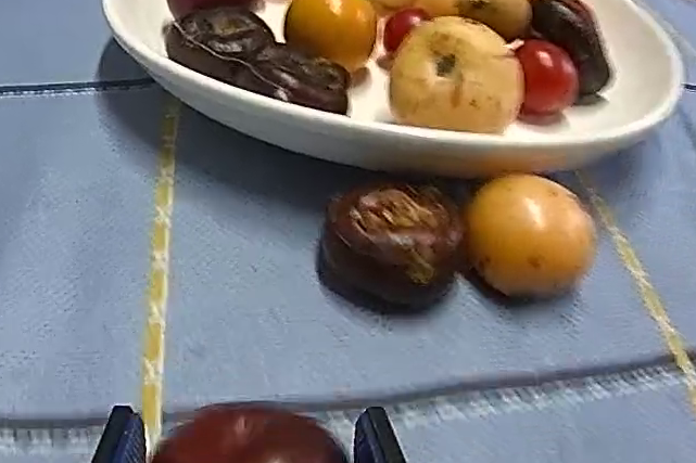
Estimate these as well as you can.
<question>Determine the physical width of the dark brown fruit located at (x=394, y=239). Report lengths in mm.</question>
<answer>approx. 39 millimeters</answer>
<question>please estimate depth for the white plate located at (x=520, y=151)
Report lengths in mm.</question>
<answer>approx. 183 millimeters</answer>
